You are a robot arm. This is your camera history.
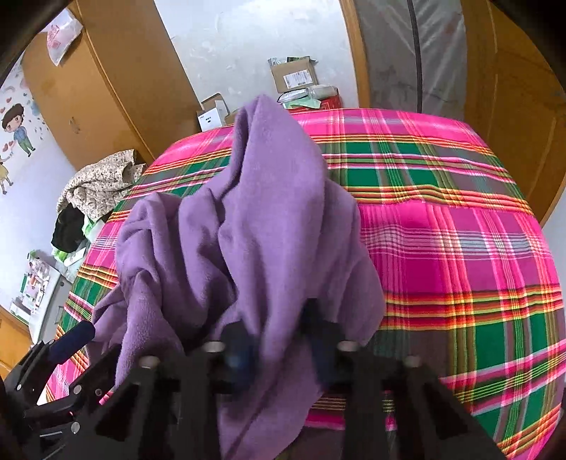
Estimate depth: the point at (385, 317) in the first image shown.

around 0.142 m

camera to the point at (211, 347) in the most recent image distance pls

around 0.076 m

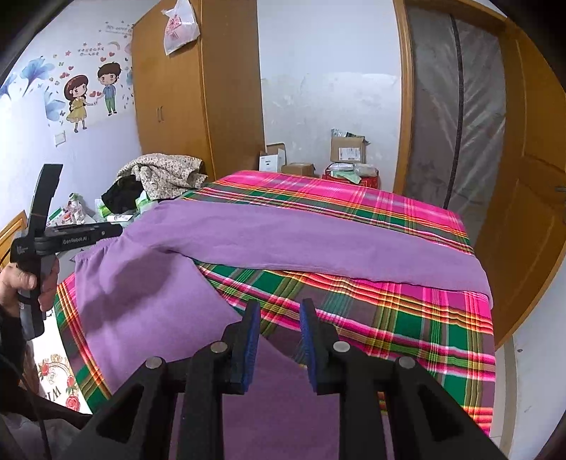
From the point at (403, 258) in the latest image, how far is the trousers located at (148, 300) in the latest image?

around 0.401 m

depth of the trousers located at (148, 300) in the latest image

around 0.268 m

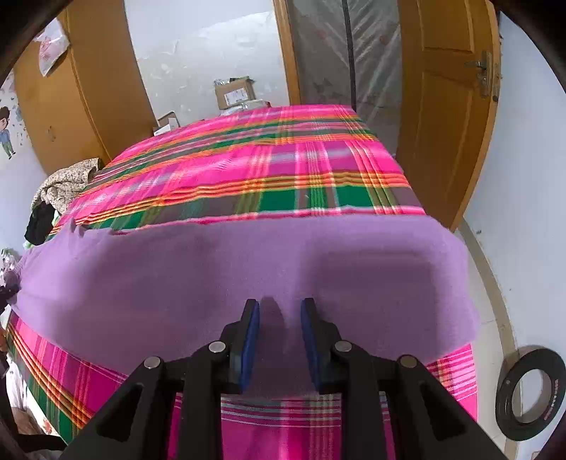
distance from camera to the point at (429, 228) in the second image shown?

around 0.401 m

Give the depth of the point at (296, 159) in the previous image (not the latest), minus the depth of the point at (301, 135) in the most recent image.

1.118 m

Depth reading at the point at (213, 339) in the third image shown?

around 0.124 m

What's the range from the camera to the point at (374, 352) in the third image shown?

around 0.104 m

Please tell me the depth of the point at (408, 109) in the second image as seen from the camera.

around 0.896 m

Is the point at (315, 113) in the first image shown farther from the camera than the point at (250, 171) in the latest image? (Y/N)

Y

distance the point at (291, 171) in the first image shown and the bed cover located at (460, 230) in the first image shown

around 0.186 m

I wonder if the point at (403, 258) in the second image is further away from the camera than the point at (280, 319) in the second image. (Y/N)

Y

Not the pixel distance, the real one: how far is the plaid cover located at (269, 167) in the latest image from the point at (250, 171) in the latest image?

around 0.025 m

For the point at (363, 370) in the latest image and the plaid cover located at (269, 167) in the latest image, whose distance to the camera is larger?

the plaid cover located at (269, 167) in the latest image

